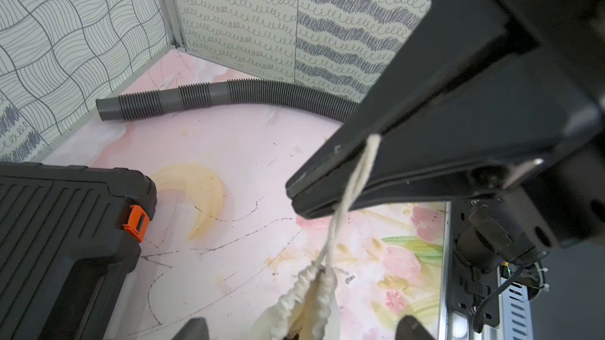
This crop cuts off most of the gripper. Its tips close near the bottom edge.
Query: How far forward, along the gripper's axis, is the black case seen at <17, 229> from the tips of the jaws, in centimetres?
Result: 22.5 cm.
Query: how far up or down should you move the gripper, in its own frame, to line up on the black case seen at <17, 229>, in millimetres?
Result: 132 mm down.
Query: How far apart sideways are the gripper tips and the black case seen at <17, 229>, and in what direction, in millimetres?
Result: 357 mm to the left.
